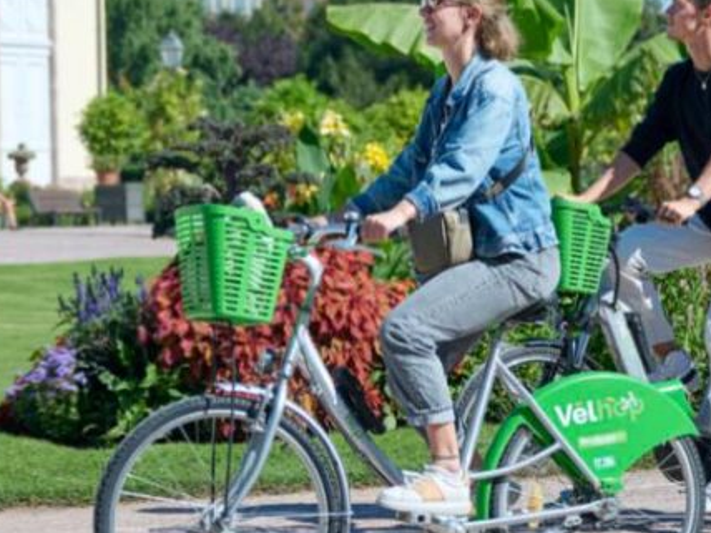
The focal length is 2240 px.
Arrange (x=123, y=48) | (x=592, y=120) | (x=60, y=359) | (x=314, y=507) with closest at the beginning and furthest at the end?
(x=314, y=507)
(x=60, y=359)
(x=592, y=120)
(x=123, y=48)

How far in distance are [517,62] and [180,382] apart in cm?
325

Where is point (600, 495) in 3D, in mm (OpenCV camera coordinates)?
(741, 695, 6746)

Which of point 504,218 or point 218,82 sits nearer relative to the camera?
point 504,218

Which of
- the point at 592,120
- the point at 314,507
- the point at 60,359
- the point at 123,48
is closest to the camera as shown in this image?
the point at 314,507

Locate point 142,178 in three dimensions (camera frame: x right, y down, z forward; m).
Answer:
(-4.16, -1.72, 44.11)

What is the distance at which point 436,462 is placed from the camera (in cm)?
663

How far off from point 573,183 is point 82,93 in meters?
41.8

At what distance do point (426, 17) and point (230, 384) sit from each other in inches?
48.9

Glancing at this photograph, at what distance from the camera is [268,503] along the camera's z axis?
6.43m

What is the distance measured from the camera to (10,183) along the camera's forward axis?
50.1 metres

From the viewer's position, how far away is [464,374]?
11457mm

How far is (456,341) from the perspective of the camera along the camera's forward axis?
671cm

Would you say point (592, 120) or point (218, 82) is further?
point (218, 82)

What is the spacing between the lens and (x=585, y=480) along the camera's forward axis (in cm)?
674

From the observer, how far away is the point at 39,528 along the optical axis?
28.4 ft

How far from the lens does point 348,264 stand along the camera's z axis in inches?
438

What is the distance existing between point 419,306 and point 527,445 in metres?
0.57

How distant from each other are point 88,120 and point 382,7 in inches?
1406

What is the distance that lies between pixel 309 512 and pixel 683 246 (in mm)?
2276

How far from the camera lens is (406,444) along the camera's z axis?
10.5 metres

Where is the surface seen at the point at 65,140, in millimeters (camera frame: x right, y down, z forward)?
(-6895, -3011, 53973)
